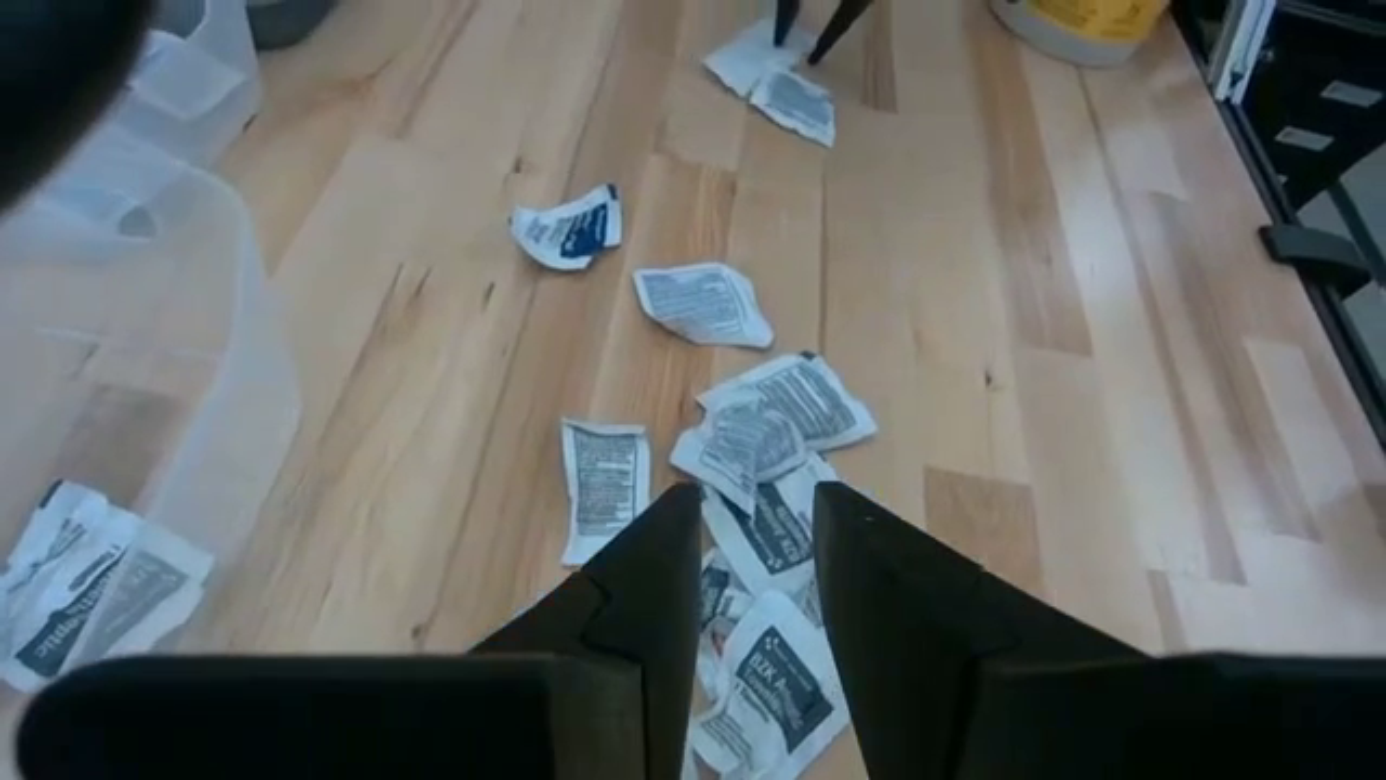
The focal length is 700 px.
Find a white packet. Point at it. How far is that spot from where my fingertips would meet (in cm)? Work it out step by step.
Where the fingertips would meet: pixel (762, 519), depth ≈ 11.0 cm
White packet: pixel (696, 295), depth ≈ 29.0 cm
Forward = object depth - fingertip depth = 29.0 - 11.0 = 18.0 cm
Right of the fingertips ≈ -1.1 cm
Down from the fingertips ≈ -6.1 cm
Distance = √(forward² + right² + down²) = √(18.0² + (-1.1)² + (-6.1)²) = 19.0 cm
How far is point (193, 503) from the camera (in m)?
0.21
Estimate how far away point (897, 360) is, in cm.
29.7
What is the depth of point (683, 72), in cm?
37.9
